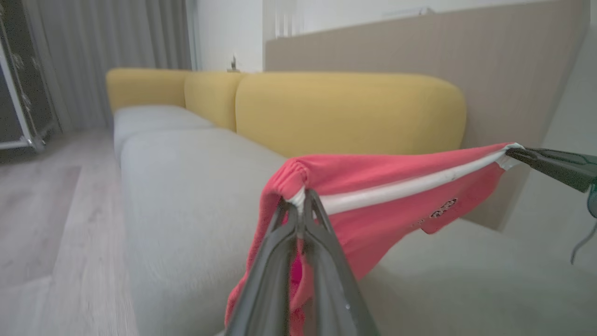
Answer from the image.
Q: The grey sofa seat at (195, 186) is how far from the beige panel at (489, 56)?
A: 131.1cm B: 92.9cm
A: B
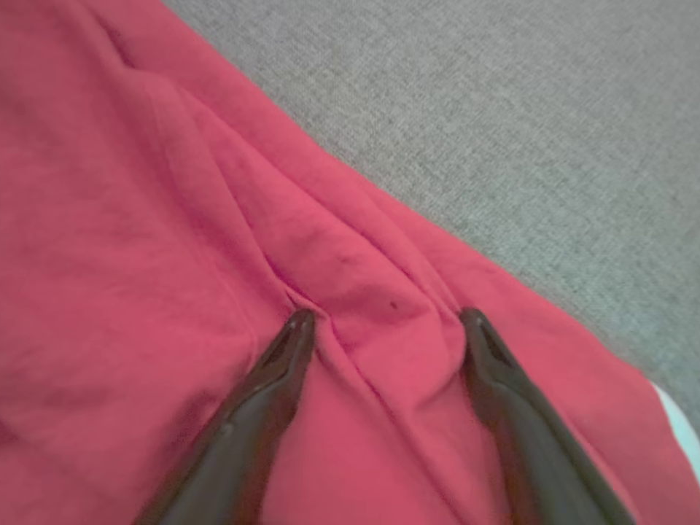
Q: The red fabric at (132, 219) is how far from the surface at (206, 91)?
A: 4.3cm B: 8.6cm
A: A
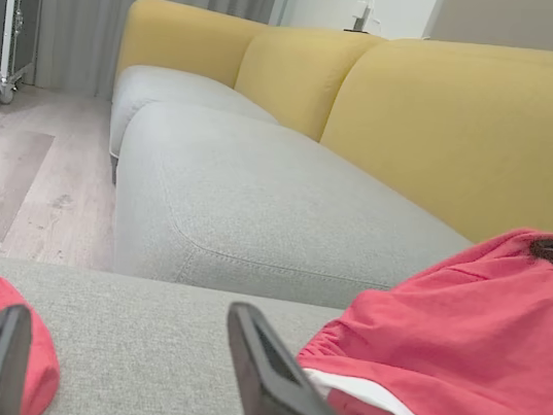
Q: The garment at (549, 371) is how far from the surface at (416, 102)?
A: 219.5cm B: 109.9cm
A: B
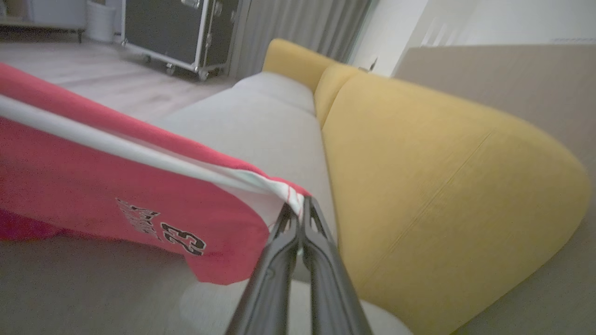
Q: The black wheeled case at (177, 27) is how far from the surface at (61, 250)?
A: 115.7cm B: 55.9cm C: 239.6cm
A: C
